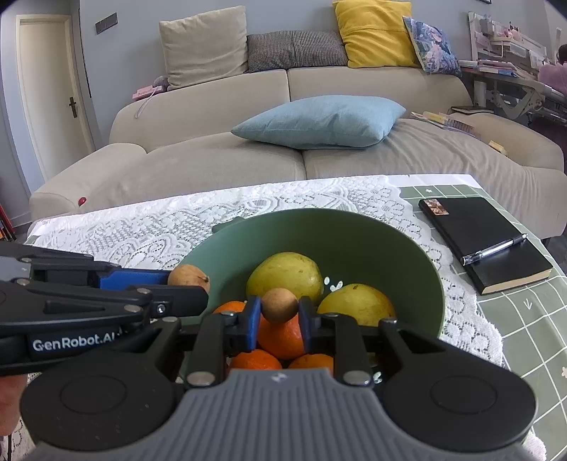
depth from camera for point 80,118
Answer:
about 83 in
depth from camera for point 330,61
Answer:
about 41 in
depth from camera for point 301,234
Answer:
about 10 in
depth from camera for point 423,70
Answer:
about 39 in
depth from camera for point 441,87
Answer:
about 39 in
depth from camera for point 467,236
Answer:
about 11 in
